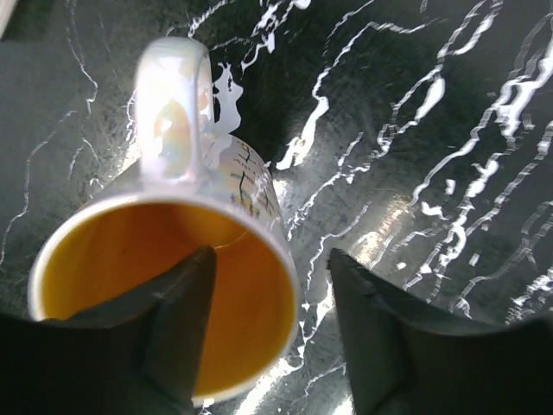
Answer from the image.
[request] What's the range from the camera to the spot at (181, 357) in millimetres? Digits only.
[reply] 96
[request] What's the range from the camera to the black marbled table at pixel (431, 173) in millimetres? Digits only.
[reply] 230
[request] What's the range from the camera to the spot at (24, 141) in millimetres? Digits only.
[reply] 199
